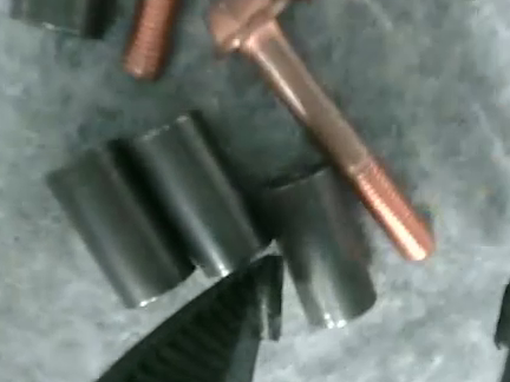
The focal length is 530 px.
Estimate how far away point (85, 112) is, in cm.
11.9
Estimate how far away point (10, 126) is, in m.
0.118
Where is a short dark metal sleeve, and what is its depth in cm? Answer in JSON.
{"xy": [135, 248], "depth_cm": 11.5}
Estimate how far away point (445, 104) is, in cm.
12.6
